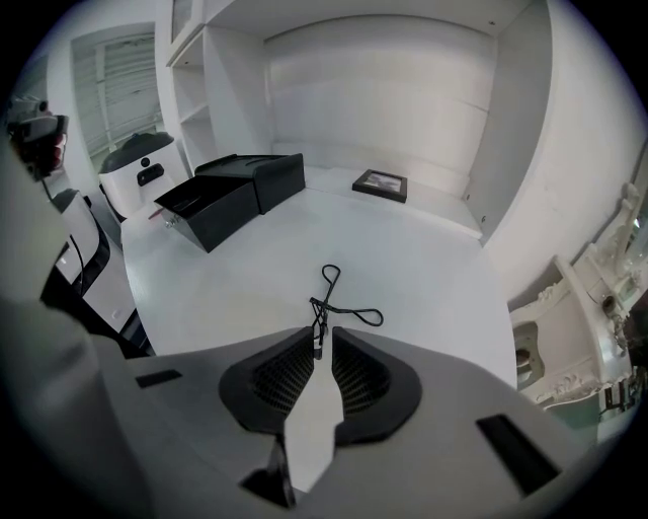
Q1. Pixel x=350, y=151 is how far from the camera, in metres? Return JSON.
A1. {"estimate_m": 0.420}

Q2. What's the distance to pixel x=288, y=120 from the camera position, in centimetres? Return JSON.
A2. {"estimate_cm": 43.1}

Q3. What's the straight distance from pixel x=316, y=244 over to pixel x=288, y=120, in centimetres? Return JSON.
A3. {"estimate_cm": 53.0}

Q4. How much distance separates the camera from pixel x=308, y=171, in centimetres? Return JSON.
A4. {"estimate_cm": 45.1}

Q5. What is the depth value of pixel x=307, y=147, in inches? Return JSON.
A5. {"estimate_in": 18.5}

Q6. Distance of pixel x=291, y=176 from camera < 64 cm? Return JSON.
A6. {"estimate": true}

